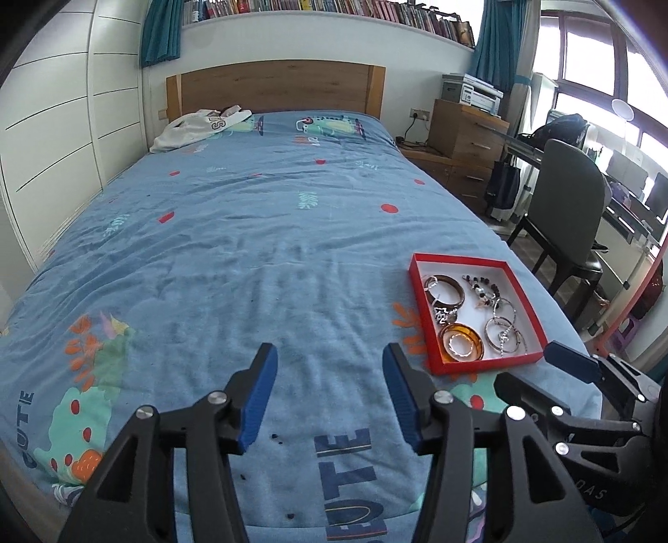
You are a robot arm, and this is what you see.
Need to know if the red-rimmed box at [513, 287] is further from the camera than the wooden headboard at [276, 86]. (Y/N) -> N.
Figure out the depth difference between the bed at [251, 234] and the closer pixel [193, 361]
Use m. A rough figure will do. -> 0.2
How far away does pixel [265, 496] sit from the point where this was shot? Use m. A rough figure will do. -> 0.2
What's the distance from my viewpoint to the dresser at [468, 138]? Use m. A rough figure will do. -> 1.4
